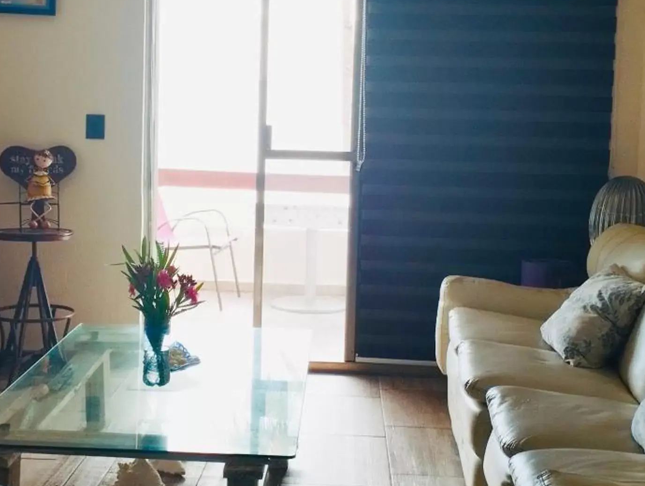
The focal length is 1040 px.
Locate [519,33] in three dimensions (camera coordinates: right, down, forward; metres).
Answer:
(0.92, -0.98, 4.85)

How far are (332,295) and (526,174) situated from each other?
2.14 m

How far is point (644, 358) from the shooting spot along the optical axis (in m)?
3.33

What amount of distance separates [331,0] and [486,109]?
91cm

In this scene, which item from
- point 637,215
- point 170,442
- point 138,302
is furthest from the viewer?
point 637,215

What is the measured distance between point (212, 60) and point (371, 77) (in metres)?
0.92

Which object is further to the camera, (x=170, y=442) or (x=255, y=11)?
(x=255, y=11)

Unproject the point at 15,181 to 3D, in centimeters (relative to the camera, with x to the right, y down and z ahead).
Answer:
(-148, -30, 497)

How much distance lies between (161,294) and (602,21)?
102 inches

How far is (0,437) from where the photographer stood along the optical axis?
284 cm

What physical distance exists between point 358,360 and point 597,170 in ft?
4.79

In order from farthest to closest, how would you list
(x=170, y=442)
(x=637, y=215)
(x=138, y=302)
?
(x=637, y=215) > (x=138, y=302) > (x=170, y=442)

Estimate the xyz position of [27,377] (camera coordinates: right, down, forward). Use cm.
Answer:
(-98, 44, 346)

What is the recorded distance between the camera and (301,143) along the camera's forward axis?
16.7 ft

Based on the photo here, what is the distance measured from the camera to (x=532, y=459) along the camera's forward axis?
2.36 metres

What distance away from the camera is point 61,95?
4959 mm

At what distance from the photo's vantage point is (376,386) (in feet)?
16.2

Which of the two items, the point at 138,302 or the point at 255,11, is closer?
the point at 138,302

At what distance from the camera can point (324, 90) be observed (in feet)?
16.6

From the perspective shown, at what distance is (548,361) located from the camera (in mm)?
3639

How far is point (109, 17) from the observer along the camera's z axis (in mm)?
4898

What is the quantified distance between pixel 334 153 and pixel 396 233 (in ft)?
1.61

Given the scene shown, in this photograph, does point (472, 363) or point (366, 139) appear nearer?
point (472, 363)
